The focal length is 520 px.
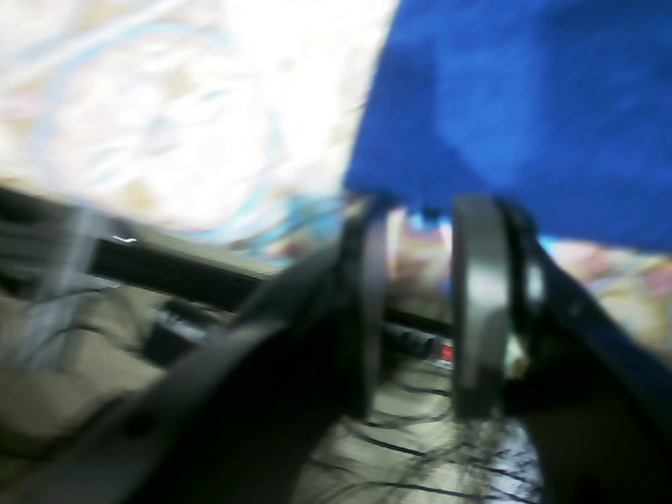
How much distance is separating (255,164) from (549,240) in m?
0.11

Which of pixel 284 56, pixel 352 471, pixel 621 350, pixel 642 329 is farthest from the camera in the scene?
pixel 352 471

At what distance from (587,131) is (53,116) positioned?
7.71 inches

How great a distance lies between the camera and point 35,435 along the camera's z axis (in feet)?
2.82

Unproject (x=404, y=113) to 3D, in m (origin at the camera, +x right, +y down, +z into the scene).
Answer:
(0.026, -0.052, 0.194)

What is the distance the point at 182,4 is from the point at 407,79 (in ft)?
0.29

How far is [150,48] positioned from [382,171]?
0.316ft

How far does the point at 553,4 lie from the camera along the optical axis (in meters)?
0.19

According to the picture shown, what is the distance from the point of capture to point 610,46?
18.4 cm

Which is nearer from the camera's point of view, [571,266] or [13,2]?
[571,266]

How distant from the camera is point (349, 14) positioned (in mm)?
199

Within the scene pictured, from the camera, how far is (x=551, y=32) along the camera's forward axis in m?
0.19

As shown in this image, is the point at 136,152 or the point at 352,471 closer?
the point at 136,152

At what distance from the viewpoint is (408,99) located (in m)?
0.19

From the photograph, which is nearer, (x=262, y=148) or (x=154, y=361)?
(x=262, y=148)

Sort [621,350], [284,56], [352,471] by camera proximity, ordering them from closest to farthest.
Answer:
[621,350] → [284,56] → [352,471]

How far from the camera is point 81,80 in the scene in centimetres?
21.1

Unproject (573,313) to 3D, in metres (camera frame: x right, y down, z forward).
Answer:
(0.038, 0.010, 0.078)

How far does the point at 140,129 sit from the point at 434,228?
113 mm

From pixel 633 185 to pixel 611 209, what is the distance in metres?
0.01

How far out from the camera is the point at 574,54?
7.32 inches

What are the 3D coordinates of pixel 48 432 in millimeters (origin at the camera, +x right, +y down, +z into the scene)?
(-418, 270, 861)

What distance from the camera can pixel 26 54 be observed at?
21.5 centimetres
